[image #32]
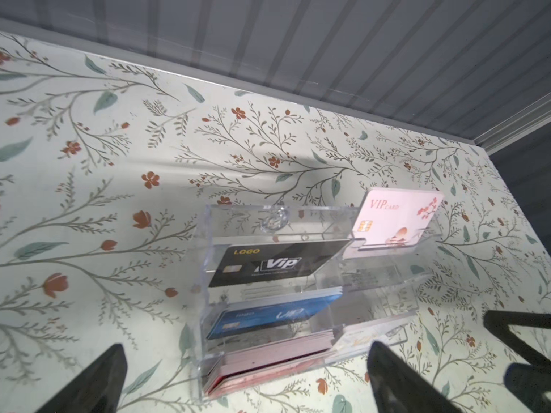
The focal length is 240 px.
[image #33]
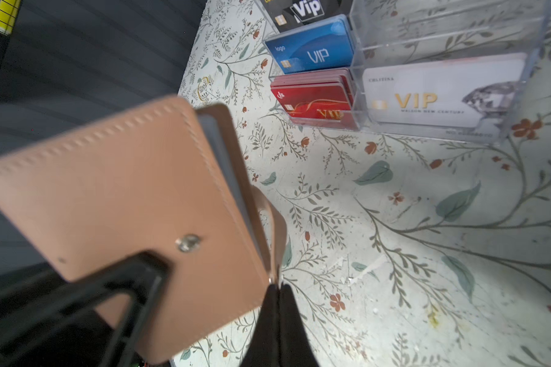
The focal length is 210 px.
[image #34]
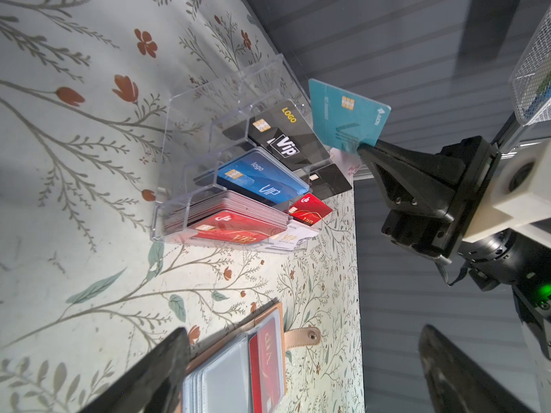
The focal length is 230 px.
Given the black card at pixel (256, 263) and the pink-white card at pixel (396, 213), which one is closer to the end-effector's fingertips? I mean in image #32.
The black card.
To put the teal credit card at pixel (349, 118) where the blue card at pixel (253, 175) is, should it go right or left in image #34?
Left.
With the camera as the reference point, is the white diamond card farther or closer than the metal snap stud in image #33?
Farther.
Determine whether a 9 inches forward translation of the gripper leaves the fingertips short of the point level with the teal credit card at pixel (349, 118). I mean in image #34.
No.
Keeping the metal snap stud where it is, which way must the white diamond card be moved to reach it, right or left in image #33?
Left.
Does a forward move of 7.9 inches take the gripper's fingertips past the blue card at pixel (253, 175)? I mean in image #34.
Yes.
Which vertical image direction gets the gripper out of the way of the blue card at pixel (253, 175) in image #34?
Down.
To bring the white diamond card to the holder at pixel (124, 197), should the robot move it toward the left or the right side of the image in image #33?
Left.
